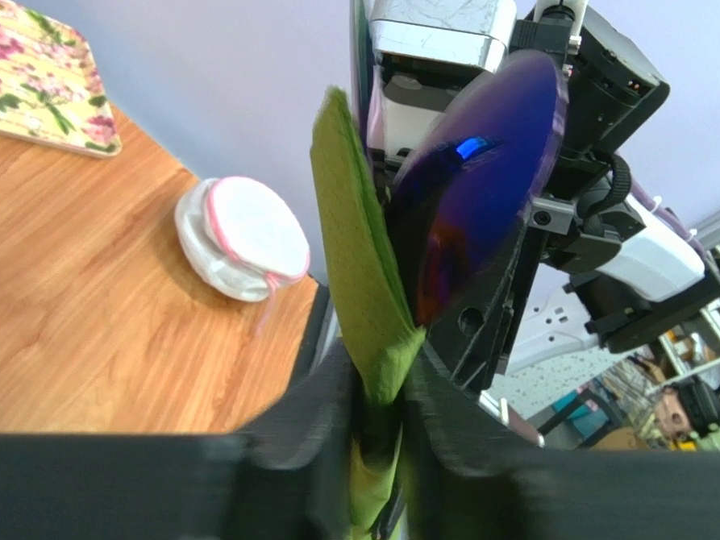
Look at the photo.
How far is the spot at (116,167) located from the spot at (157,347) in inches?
9.5 inches
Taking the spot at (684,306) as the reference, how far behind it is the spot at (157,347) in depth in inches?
3.2 inches
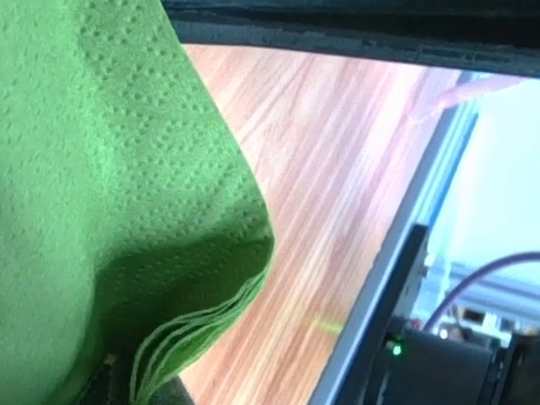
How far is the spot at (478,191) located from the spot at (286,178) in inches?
21.7 inches
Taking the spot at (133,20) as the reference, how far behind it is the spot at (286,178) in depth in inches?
5.7 inches
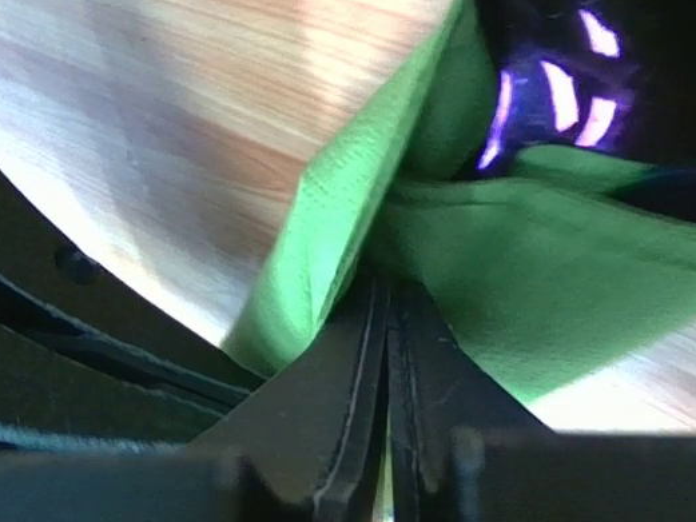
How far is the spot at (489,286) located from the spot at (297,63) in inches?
1.9 inches
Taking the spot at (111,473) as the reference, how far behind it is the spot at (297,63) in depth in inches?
4.2 inches
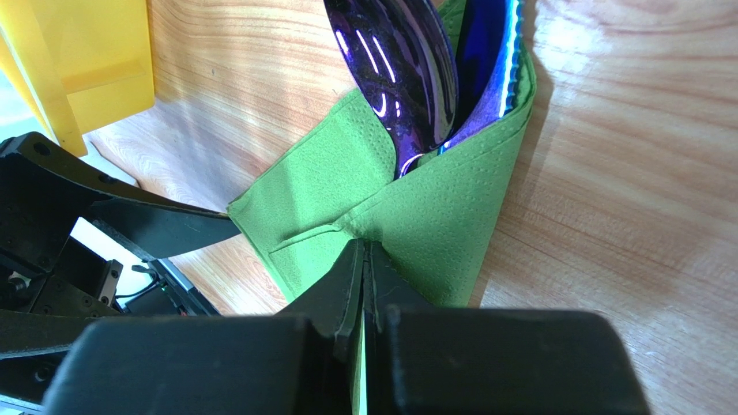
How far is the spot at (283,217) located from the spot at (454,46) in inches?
5.0 inches
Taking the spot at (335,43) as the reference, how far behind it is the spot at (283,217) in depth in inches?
2.9 inches
